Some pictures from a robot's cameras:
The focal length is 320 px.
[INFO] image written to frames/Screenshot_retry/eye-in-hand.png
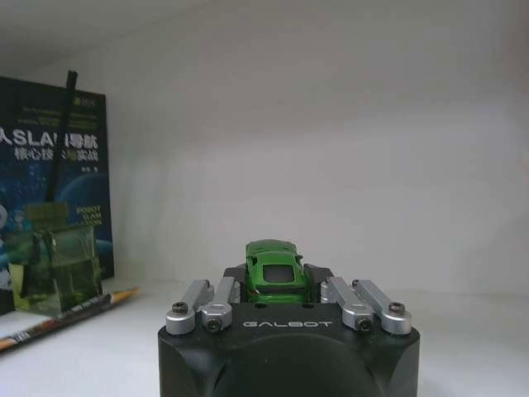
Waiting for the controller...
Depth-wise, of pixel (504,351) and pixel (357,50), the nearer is pixel (504,351).
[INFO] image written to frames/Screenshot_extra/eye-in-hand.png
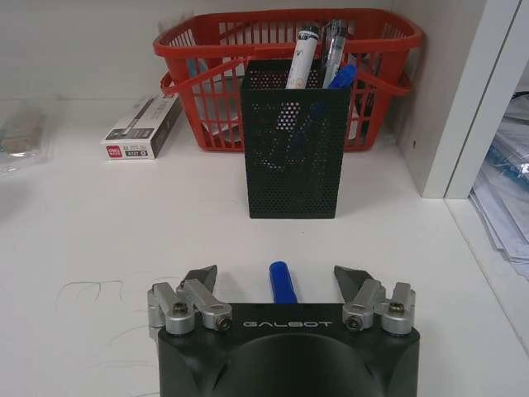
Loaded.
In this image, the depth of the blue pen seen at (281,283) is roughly 205 millimetres.
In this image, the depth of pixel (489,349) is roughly 180 millimetres.
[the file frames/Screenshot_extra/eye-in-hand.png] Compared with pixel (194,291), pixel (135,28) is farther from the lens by 306 millimetres.
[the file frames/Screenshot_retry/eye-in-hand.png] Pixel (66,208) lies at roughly 351 millimetres from the camera.
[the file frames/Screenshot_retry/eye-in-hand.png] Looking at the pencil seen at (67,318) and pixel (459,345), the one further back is the pencil seen at (67,318).
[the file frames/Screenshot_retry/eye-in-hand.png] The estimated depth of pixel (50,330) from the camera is 283 millimetres.
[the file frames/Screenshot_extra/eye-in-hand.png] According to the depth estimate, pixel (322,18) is 404 millimetres from the camera.
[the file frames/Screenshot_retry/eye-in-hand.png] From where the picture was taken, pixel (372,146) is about 304 millimetres away.
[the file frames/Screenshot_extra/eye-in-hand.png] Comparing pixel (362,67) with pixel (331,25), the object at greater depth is pixel (362,67).
